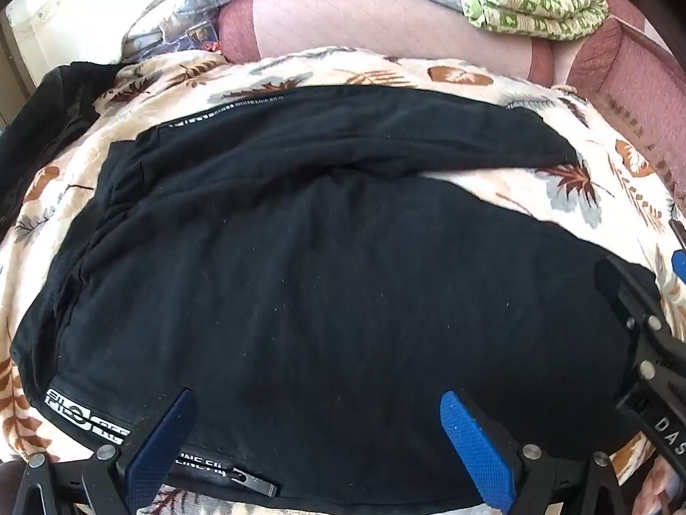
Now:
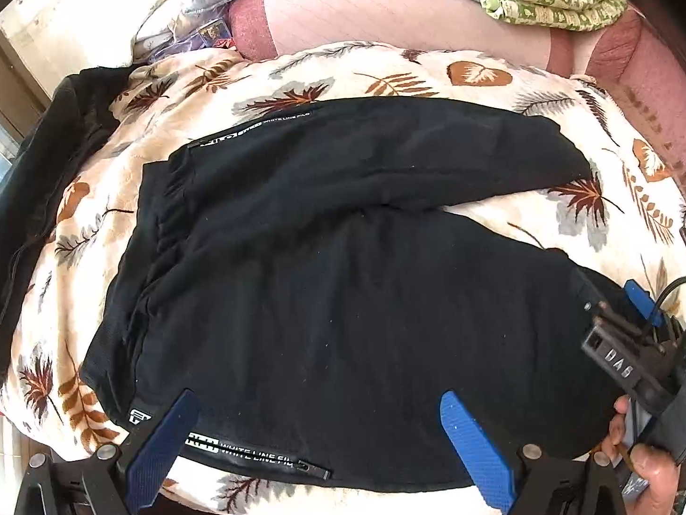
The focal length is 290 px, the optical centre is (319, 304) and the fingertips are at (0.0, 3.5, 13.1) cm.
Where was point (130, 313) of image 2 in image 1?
[63, 281]
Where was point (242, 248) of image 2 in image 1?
[192, 208]
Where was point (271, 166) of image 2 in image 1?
[237, 138]
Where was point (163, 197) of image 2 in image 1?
[122, 170]
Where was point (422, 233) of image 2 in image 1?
[401, 197]
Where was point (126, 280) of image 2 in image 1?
[68, 249]
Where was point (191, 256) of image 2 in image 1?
[134, 218]
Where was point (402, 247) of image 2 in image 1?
[378, 206]
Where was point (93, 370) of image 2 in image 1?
[21, 344]
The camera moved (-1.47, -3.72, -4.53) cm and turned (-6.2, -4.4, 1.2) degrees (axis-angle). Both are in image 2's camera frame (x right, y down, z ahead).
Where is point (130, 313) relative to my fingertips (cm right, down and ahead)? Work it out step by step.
Same point in image 1: (63, 281)
Lens distortion: too large to triangulate
Estimated depth ≈ 20.5 cm
Right of the camera ≈ -15.7 cm
Down from the camera ≈ 0.8 cm
From the fingertips = (right, down, depth) - fingertips = (-15.7, 0.8, 20.5) - (0.0, 3.5, 13.1) = (-15.7, -2.7, 7.4) cm
Between the fingers? no
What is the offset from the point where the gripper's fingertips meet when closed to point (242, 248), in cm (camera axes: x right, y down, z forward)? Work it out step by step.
Same point in image 1: (192, 208)
Lens distortion: too large to triangulate
Estimated depth ≈ 21.5 cm
Right of the camera ≈ -5.9 cm
Down from the camera ≈ -4.3 cm
From the fingertips = (right, down, depth) - fingertips = (-5.9, -4.3, 21.5) - (0.0, 3.5, 13.1) = (-5.9, -7.8, 8.4) cm
Between the fingers? no
